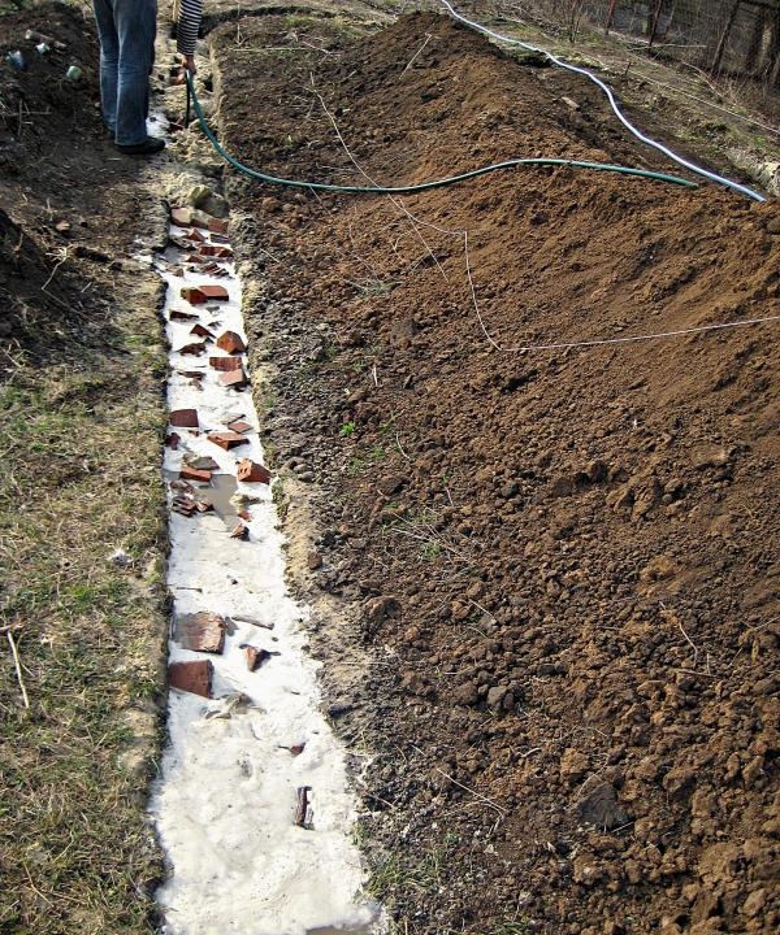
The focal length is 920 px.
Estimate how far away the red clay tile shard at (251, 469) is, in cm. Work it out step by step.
Opposite edges: (236, 472), (270, 472)
Real span ≈ 17.3 cm
Span in pixels = 270 − 236 = 34 px
Depth = focal length × real span ÷ span in pixels = 920 × 17.3 ÷ 34 = 468.1 cm
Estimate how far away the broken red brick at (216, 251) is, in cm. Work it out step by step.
Opposite edges: (198, 251), (232, 251)
Real span ≈ 23.9 cm
Span in pixels = 232 − 198 = 34 px
Depth = focal length × real span ÷ span in pixels = 920 × 23.9 ÷ 34 = 646.7 cm
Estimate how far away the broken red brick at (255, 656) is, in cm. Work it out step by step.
Opposite edges: (243, 655), (270, 655)
Real span ≈ 11.0 cm
Span in pixels = 270 − 243 = 27 px
Depth = focal length × real span ÷ span in pixels = 920 × 11.0 ÷ 27 = 374.8 cm
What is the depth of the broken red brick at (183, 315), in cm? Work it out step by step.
Opposite edges: (169, 314), (197, 319)
Real span ≈ 18.2 cm
Span in pixels = √((197 − 169)² + (319 − 314)²) = 28 px
Depth = focal length × real span ÷ span in pixels = 920 × 18.2 ÷ 28 = 598.0 cm
